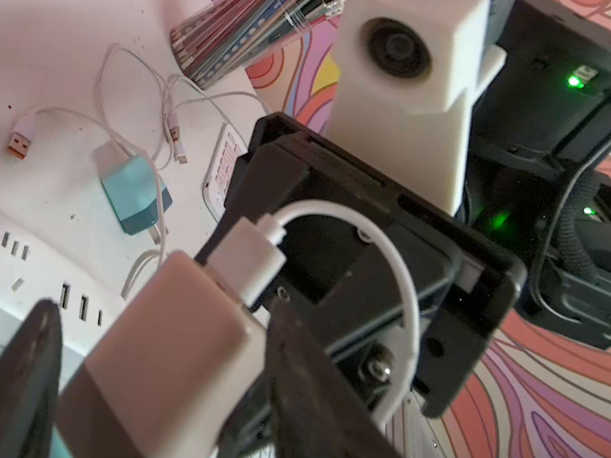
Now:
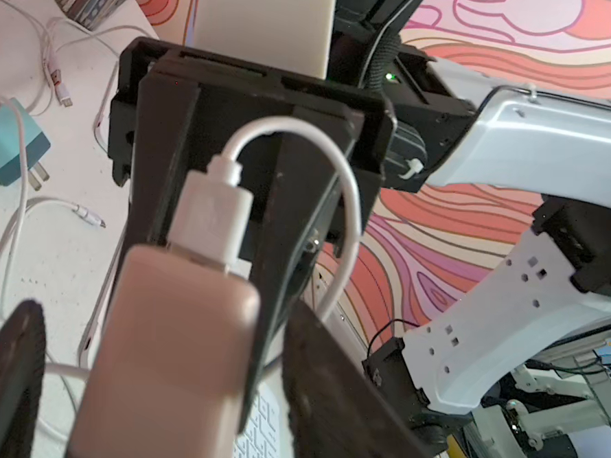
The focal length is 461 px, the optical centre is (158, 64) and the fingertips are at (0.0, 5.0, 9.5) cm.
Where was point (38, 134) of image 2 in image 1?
[163, 189]
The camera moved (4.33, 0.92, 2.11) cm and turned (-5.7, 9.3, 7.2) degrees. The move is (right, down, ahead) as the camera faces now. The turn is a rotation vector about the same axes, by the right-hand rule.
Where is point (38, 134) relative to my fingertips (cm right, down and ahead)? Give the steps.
Same point in image 1: (163, 189)
Lens distortion: small
Corrected for the turn = (163, 189) rotated by (5.7, -9.3, -7.2) degrees = (101, 145)
Disparity in x = 101 − 38 = 63 px
Pixels from centre = 101 − 158 = -57 px
Depth = (focal length × move right − pixels from centre × move ahead) ÷ disparity = (461 × 4.33 − (-57) × 2.11) ÷ 63 = (1996.13 − (-120.27)) ÷ 63 = 2116.4 ÷ 63 = 33.6 cm
Right of the camera ≈ -8.8 cm
Down from the camera ≈ 4.8 cm
From the fingertips = (right, down, depth) − fingertips = (-8.8, 4.8, 33.6) − (0.0, 5.0, 9.5) = (-8.8, -0.2, 24.1) cm
Is that point where the fingertips would close? no
